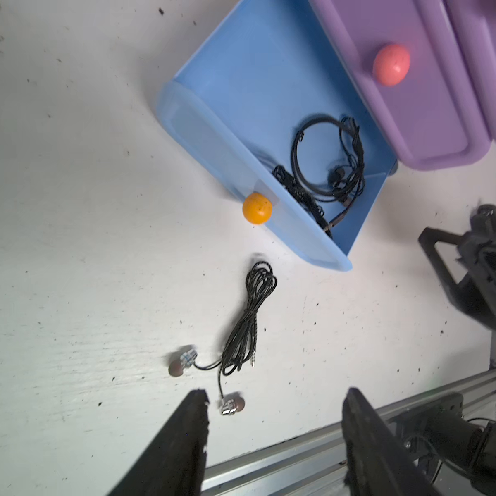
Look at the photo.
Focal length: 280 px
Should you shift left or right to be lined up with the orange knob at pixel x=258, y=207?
left
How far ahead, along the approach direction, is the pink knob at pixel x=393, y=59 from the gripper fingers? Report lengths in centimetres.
approx. 15.2cm
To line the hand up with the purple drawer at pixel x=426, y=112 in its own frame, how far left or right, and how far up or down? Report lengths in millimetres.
113mm right; 76mm up
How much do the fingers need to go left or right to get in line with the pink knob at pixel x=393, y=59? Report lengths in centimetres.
7.7cm right
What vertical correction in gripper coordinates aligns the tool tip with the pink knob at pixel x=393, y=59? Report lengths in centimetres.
10.7cm up
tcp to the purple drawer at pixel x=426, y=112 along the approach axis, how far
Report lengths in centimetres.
approx. 16.7cm
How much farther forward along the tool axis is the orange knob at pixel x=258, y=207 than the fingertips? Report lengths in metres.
approx. 0.137m
